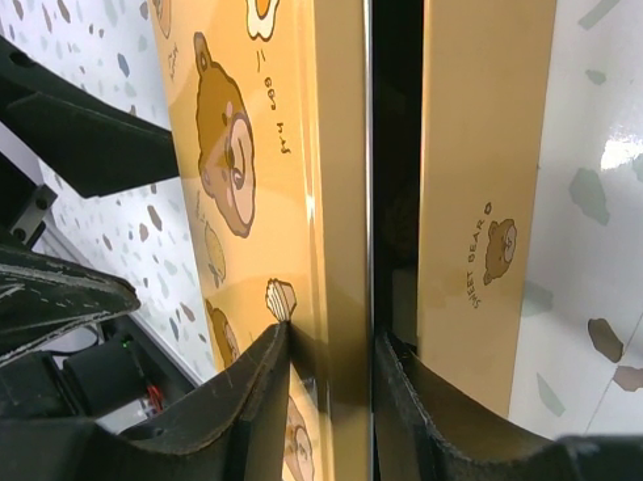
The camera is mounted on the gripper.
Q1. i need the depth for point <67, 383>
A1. Somewhere near 43.8 cm.

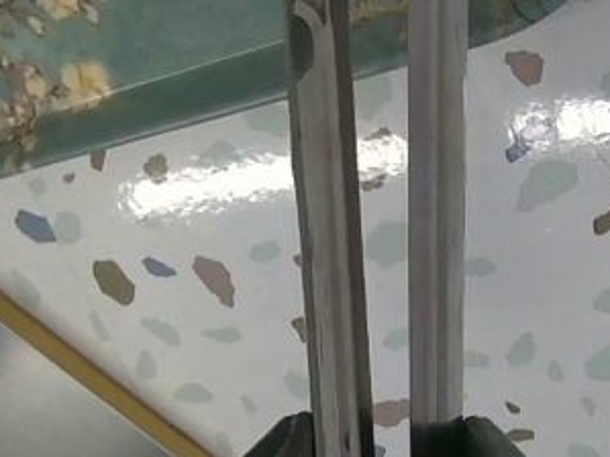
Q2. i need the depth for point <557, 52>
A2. Somewhere near 21.0 cm.

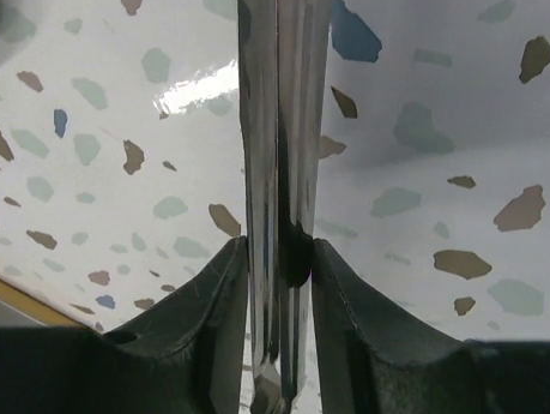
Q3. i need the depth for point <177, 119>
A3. Somewhere near 17.5 cm.

